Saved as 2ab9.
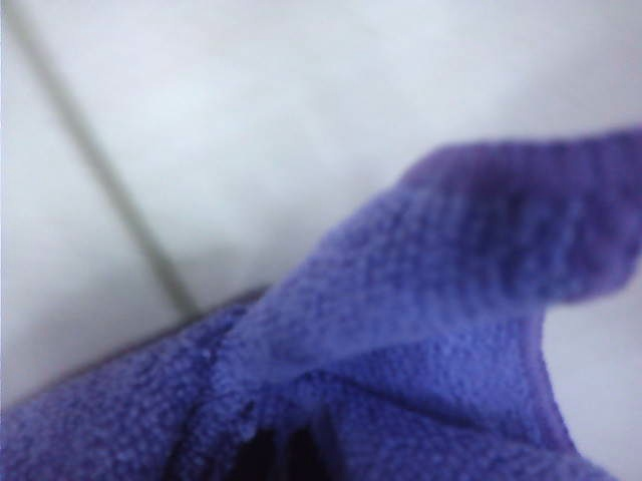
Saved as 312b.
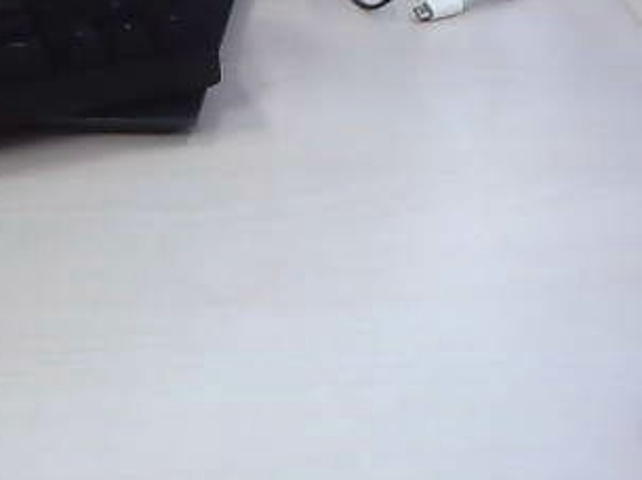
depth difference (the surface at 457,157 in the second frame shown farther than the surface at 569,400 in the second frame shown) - 0.114 m
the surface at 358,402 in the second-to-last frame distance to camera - 0.087 m
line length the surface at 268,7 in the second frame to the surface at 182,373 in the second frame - 0.287 m
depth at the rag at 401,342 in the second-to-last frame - 0.093 m
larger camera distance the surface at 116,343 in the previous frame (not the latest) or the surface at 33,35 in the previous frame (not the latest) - the surface at 116,343 in the previous frame (not the latest)
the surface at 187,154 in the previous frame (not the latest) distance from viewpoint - 0.088 m
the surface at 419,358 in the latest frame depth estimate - 0.301 m
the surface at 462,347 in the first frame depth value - 0.095 m
